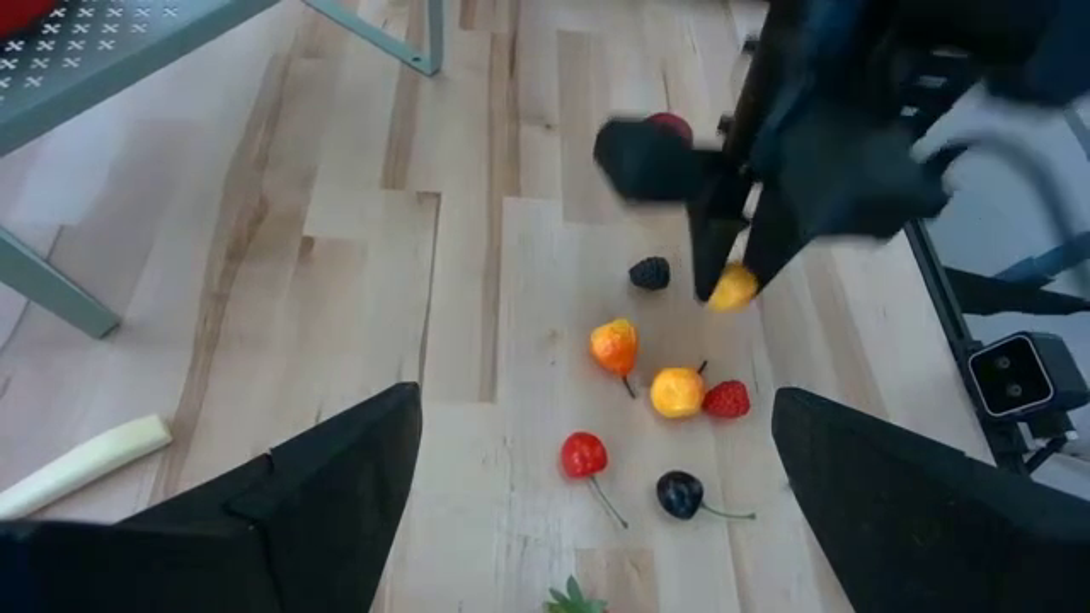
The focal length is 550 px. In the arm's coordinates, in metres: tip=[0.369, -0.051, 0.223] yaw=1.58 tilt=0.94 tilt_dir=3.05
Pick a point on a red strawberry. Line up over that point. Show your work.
Red strawberry: pixel (724, 402)
Spot straight below the gripper: (514, 573)
Offset right in the image ≈ 0.119 m
Offset up in the image ≈ 0.091 m
Image right, in the arm's axes = (cos(yaw), sin(yaw)) = (cos(1.58), sin(1.58)) = (-0.009, 1.000)
Image up, in the arm's axes = (-sin(yaw), cos(yaw)) = (-1.000, -0.009)
Move = offset right × image right + offset up × image up = 0.119 × (-0.009, 1.000) + 0.091 × (-1.000, -0.009) = (-0.092, 0.118) m
Goal = tip + move = (0.369, -0.051) + (-0.092, 0.118) = (0.277, 0.067) m
Distance to move = √((-0.092)² + 0.118²) = 0.150 m
Lined up already (within 0.02 m)? 0.150 ≥ 0.02, so no
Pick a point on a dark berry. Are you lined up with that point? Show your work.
Dark berry: pixel (649, 274)
Spot straight below the gripper: (514, 573)
Offset right in the image ≈ 0.080 m
Offset up in the image ≈ 0.176 m
Image right, in the arm's axes = (cos(yaw), sin(yaw)) = (cos(1.58), sin(1.58)) = (-0.009, 1.000)
Image up, in the arm's axes = (-sin(yaw), cos(yaw)) = (-1.000, -0.009)
Move = offset right × image right + offset up × image up = 0.080 × (-0.009, 1.000) + 0.176 × (-1.000, -0.009) = (-0.177, 0.078) m
Goal = tip + move = (0.369, -0.051) + (-0.177, 0.078) = (0.192, 0.027) m
Distance to move = √((-0.177)² + 0.078²) = 0.193 m
Lined up (within 0.02 m)? 0.193 ≥ 0.02, so no
